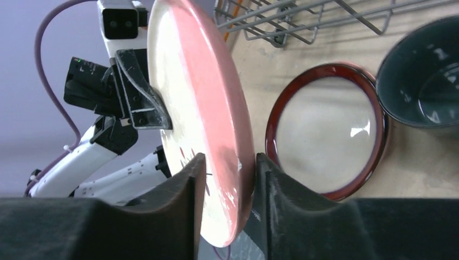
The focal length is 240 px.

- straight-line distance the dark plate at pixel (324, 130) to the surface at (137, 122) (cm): 26
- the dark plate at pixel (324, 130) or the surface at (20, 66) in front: dark plate at pixel (324, 130)
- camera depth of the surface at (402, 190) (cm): 26
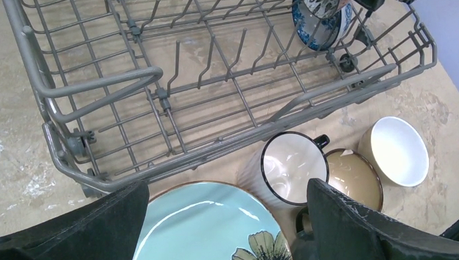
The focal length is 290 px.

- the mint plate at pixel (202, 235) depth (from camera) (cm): 32
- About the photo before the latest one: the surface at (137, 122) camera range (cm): 30
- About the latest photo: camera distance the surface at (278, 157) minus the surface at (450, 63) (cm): -28
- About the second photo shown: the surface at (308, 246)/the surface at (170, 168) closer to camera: surface at (170, 168)
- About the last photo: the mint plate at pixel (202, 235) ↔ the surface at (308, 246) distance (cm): 13
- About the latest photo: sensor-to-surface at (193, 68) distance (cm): 45
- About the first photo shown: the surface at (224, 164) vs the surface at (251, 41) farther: surface at (251, 41)
